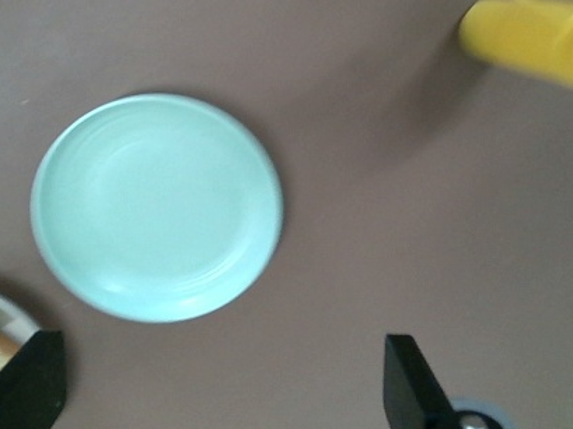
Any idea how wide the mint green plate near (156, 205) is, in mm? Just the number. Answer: 203
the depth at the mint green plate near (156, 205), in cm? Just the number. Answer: 46.4
